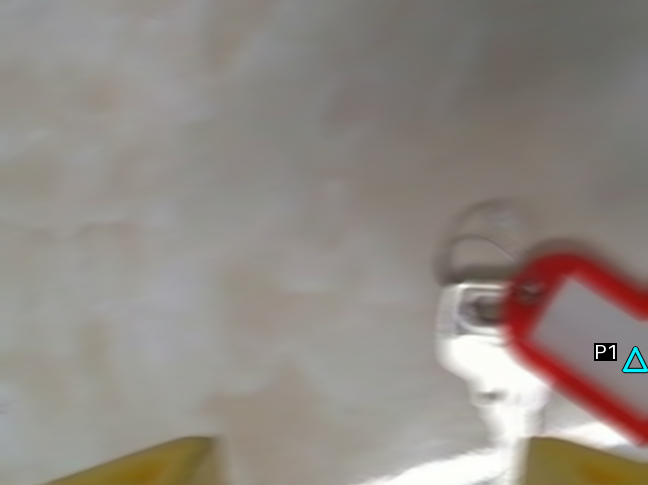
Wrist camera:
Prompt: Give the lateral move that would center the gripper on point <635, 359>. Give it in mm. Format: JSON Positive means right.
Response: {"right_mm": 47}

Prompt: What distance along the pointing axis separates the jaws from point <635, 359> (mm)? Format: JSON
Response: {"value_mm": 36}

